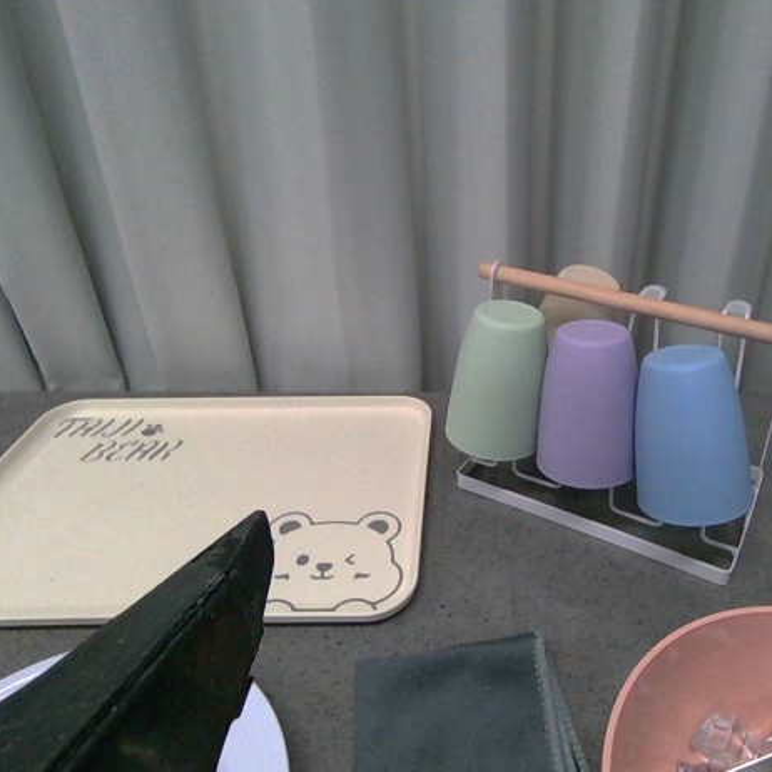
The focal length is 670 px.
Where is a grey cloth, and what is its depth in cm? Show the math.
Position in the image: (453, 705)
Opposite edges: (355, 701), (565, 701)
Size in pixels = 565 - 355 = 210 px
Actual size ~ 12.2 cm
Depth = focal length * actual size / size in pixels = 670 * 12.2 / 210 = 38.9 cm
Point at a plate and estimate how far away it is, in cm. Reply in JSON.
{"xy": [263, 737], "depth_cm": 34.6}
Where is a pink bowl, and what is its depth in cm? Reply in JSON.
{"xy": [731, 697], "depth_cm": 34.2}
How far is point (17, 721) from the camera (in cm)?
6.0
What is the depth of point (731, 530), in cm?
50.0
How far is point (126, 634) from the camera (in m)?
0.072
